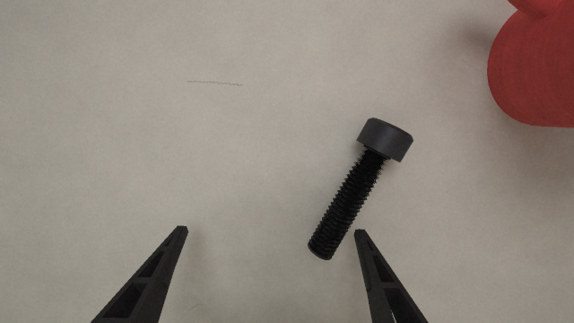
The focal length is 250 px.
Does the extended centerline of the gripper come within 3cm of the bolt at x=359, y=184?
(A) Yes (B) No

(B) No

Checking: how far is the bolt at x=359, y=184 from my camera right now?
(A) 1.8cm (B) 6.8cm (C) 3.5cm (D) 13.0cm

(D) 13.0cm

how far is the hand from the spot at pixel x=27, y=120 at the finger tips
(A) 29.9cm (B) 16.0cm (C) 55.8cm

(B) 16.0cm

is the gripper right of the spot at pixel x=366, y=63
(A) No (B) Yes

(A) No

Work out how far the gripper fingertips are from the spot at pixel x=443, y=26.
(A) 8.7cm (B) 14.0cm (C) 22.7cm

(B) 14.0cm

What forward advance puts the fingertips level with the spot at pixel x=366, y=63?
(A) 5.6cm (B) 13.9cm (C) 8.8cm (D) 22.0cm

(A) 5.6cm

